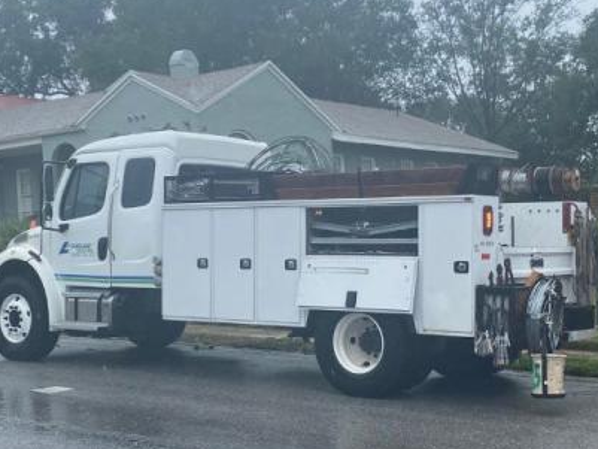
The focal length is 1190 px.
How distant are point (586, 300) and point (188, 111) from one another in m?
17.6

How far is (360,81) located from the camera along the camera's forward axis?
2195 inches

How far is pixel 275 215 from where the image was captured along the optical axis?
11610 mm

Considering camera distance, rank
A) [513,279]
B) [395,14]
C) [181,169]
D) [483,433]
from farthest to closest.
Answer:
[395,14] > [181,169] > [513,279] > [483,433]

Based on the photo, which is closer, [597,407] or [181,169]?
[597,407]

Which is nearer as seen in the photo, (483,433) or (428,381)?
(483,433)

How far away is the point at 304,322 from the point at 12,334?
13.6 feet

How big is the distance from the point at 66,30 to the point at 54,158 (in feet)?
134

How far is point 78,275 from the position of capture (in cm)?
1340

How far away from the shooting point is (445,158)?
35.7 meters

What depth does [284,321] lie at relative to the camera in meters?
11.5

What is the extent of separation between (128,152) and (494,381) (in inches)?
185

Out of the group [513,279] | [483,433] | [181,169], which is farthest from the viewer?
[181,169]

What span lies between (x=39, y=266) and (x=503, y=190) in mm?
5557

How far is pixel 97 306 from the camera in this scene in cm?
1316

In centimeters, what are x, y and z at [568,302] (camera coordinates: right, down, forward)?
(253, 73, 1104)

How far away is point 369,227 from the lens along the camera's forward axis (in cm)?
1108

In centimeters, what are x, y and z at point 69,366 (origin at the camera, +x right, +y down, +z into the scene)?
(-254, 157, 1323)

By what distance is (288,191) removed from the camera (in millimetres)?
11690

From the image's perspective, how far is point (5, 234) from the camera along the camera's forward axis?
26733mm

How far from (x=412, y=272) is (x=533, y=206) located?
1330mm

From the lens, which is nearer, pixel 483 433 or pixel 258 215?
pixel 483 433

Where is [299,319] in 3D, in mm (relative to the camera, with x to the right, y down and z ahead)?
(3, 916, 11369)
